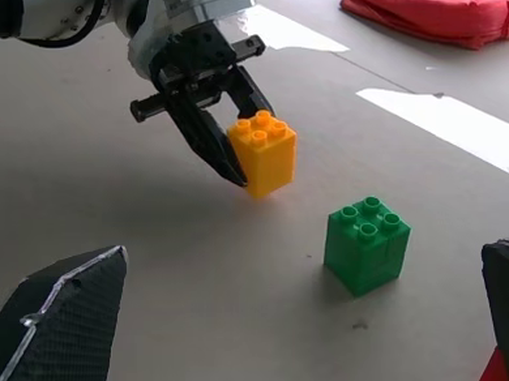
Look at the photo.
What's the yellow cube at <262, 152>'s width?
I'd estimate 3.6cm.
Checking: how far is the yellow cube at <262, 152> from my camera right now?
Somewhere near 29.5cm.
